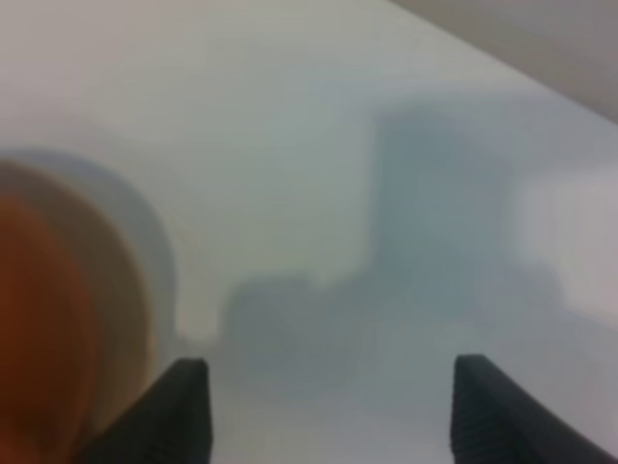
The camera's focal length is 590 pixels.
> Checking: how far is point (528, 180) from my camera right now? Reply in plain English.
I'd estimate 0.214 m.
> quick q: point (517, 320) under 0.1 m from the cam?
no
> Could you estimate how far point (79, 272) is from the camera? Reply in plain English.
It's 0.177 m away.
